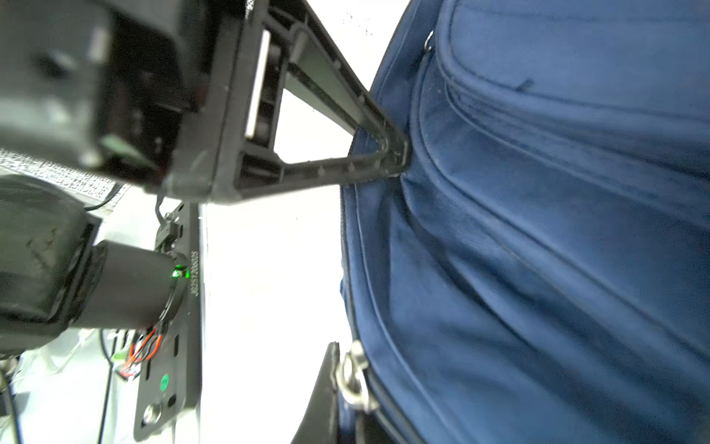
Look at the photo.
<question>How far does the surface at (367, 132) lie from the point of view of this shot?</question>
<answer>about 0.105 meters</answer>
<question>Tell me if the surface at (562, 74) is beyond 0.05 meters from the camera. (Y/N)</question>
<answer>Y</answer>
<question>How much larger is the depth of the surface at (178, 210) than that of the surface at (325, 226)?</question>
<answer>about 0.126 meters</answer>
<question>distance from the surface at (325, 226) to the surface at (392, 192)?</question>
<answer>about 0.074 meters</answer>
